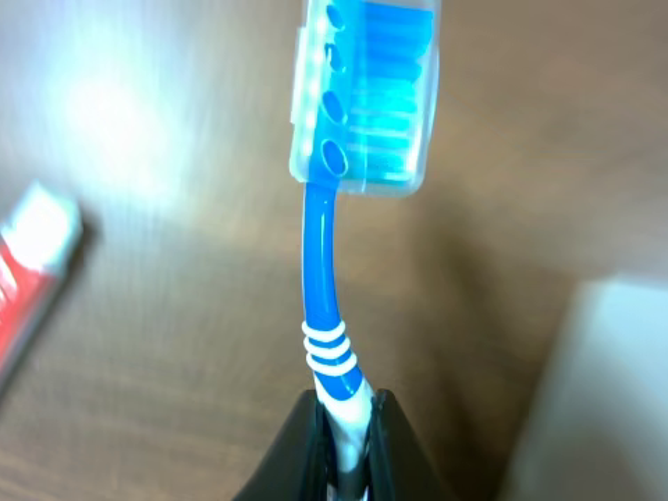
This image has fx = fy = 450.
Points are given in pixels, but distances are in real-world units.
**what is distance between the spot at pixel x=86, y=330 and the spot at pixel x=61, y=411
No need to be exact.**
0.04 m

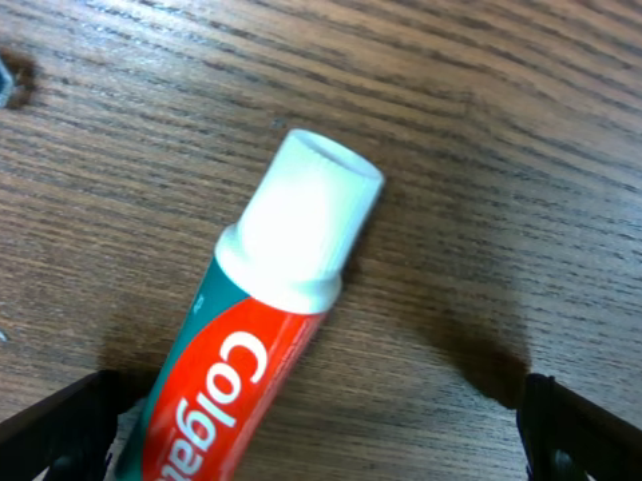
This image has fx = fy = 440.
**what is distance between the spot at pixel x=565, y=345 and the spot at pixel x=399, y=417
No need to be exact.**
0.04 m

